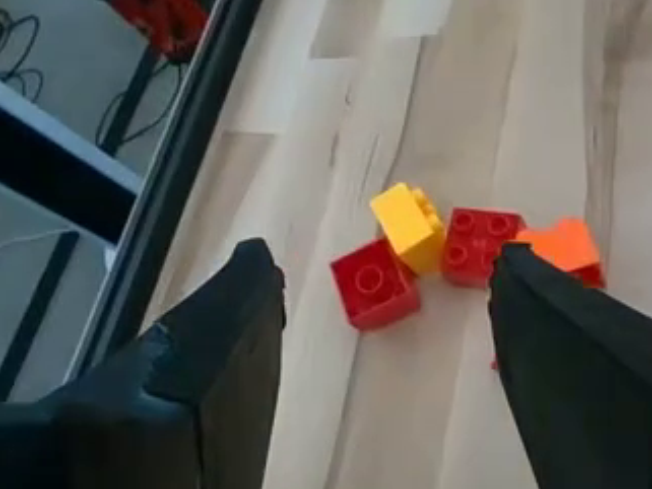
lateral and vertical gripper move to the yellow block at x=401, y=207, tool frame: Right 2.2 centimeters, then down 7.0 centimeters.
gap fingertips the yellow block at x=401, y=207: 19.5 centimeters.
